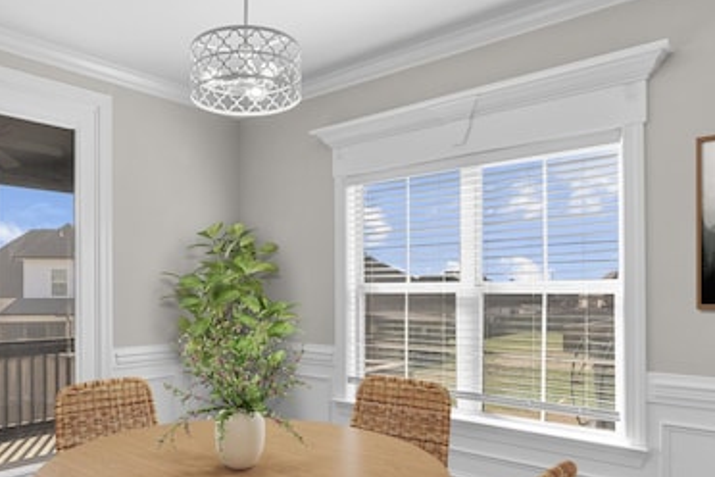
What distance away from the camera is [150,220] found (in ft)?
13.4

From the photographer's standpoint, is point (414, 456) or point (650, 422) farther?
point (650, 422)

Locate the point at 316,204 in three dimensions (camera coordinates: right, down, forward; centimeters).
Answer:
(-30, -22, 427)

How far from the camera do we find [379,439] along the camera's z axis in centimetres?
226

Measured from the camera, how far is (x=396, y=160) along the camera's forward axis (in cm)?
386

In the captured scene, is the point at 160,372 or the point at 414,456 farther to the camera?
the point at 160,372

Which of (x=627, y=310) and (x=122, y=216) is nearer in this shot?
(x=627, y=310)

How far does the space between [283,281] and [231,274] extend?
45 cm

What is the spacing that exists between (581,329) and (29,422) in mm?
3068

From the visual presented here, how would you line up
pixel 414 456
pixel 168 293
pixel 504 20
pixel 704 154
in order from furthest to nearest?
pixel 168 293
pixel 504 20
pixel 704 154
pixel 414 456

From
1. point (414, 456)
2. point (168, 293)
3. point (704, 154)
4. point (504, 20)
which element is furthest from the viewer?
point (168, 293)

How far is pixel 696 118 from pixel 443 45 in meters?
1.36

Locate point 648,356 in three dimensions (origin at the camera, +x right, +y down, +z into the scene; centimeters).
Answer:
(130, 55, 300)

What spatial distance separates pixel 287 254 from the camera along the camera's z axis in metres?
4.42

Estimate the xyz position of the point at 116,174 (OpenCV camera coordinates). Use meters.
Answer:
(-1.57, -0.42, 3.90)

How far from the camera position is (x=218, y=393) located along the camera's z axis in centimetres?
182

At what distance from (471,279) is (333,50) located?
1593mm

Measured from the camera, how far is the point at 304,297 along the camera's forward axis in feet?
14.1

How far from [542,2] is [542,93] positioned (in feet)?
1.46

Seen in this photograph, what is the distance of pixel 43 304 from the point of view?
344 cm

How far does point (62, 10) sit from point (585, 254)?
2.93 metres

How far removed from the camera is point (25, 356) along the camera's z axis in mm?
3336

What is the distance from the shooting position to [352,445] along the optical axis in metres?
2.16
